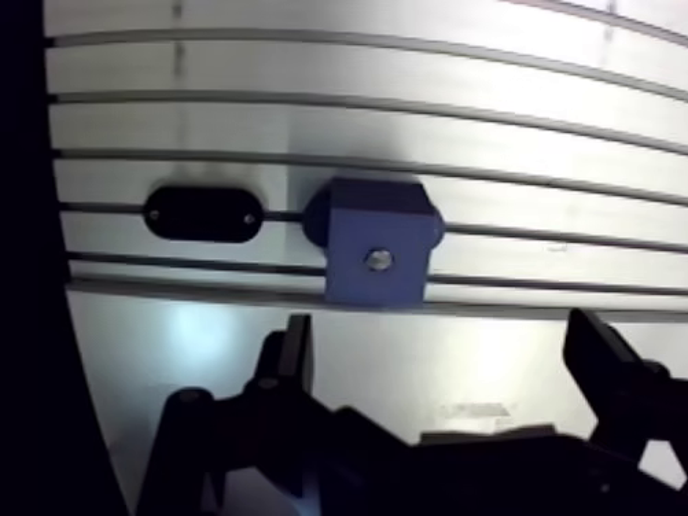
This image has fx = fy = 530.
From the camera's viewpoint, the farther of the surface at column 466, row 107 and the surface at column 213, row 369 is the surface at column 213, row 369.
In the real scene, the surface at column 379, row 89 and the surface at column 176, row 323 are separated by 277 millimeters, point to point.
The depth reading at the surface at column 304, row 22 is 366 millimeters.
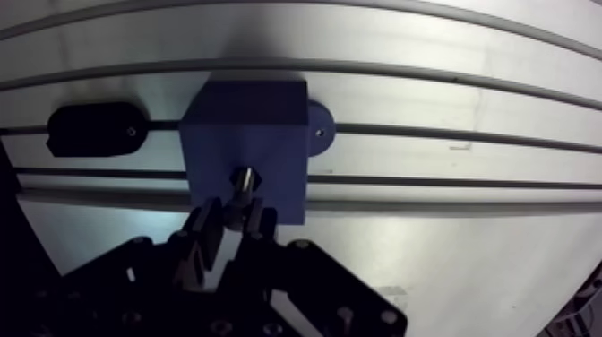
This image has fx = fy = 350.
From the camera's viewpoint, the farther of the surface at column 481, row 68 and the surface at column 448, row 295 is the surface at column 448, row 295.
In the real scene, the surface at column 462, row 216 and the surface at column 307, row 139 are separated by 202 millimeters, point to point.
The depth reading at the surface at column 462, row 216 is 306 millimeters.
